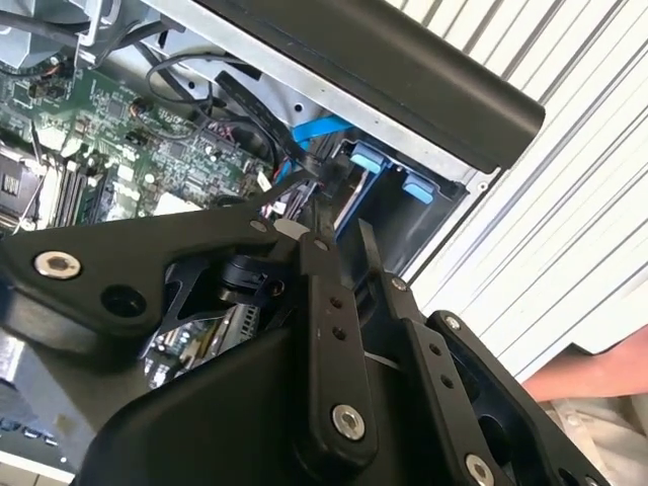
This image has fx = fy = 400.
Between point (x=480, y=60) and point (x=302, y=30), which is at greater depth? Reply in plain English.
Comparing point (x=302, y=30) and point (x=480, y=60), the more distant object is point (x=480, y=60).
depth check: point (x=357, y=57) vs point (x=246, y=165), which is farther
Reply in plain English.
Of point (x=357, y=57) and point (x=246, y=165), the more distant from the viewpoint is point (x=246, y=165).
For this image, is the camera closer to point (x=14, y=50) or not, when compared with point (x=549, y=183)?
Yes
